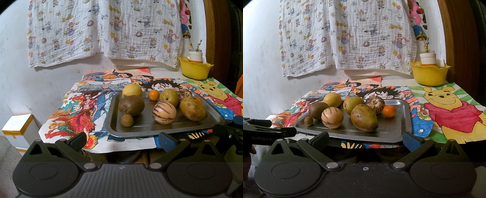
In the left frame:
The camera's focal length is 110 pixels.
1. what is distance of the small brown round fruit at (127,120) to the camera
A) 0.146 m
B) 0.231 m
B)
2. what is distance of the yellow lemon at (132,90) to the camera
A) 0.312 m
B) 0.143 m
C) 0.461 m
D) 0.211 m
A)
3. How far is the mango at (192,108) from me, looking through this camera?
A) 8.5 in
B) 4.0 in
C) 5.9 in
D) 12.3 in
A)
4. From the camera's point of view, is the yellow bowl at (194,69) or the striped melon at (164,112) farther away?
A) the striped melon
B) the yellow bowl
B)
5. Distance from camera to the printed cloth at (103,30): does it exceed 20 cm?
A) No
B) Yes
B)
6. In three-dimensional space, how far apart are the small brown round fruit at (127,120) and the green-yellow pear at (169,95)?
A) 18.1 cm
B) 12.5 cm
B)
